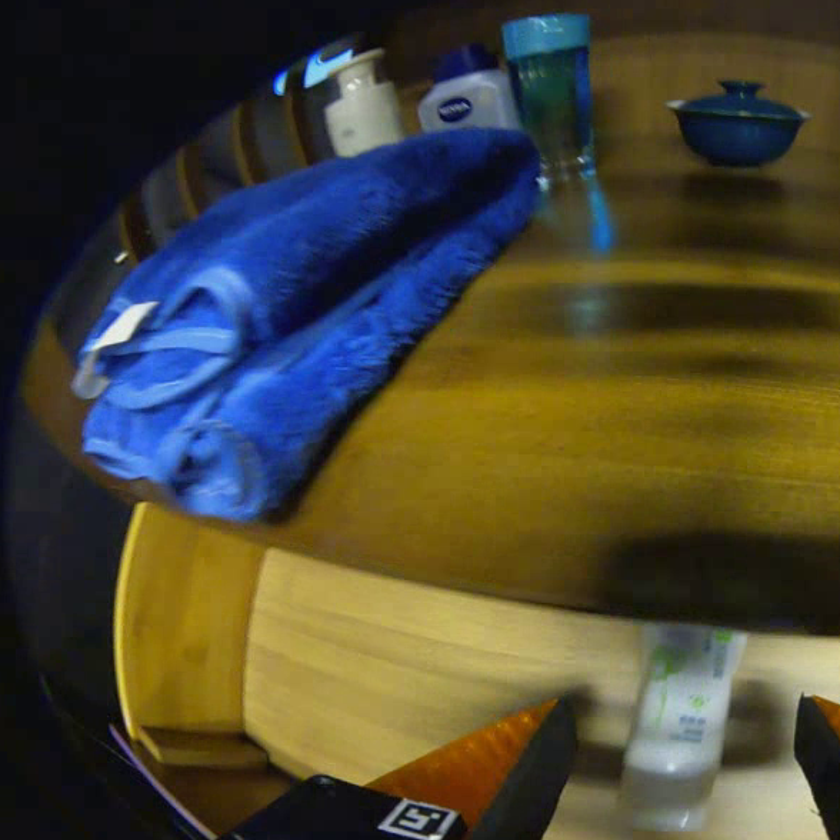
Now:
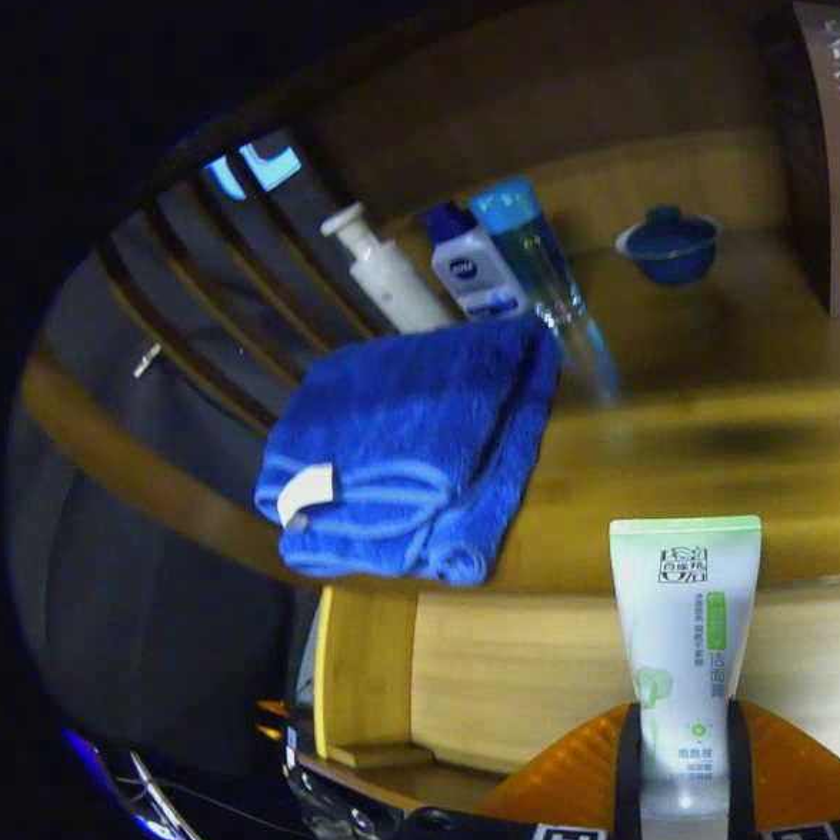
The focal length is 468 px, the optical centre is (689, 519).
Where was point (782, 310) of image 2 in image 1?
out of view
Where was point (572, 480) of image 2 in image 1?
[490, 350]
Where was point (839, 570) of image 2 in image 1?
out of view
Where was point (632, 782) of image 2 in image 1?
on the gripper
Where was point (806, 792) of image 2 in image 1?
on the gripper
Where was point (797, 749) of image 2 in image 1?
on the gripper
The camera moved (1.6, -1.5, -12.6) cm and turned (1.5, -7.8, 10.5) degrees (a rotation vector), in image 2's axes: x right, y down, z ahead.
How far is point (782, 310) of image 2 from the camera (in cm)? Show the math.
Match in image 1: out of view, so can't triangulate
Depth by eye ≈ 28.0 cm
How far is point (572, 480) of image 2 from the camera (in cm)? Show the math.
Match in image 1: (490, 350)
Lens distortion: too large to triangulate
Depth by eye ≈ 24.4 cm
